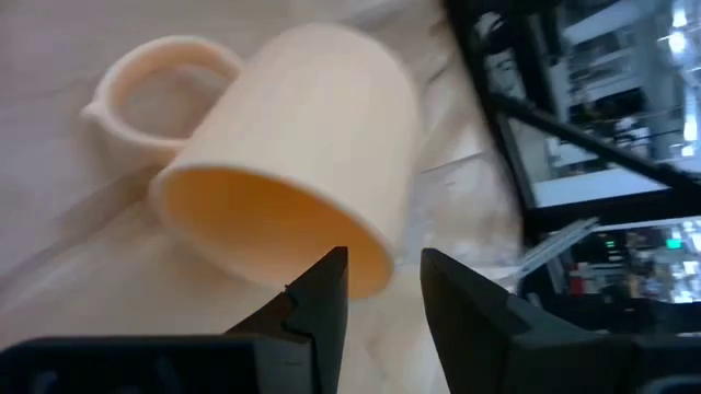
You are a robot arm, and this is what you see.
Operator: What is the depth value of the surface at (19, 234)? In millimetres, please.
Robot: Maybe 104 mm.
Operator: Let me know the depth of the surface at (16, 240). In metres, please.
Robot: The camera is 0.104 m from the surface at (16, 240).
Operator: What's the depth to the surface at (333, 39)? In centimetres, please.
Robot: Close to 13.3 cm.
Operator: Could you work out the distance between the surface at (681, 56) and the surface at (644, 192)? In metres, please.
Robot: Straight line: 3.222 m.
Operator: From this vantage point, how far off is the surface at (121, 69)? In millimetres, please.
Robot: Its depth is about 129 mm.
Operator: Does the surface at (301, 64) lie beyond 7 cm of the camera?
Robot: Yes.
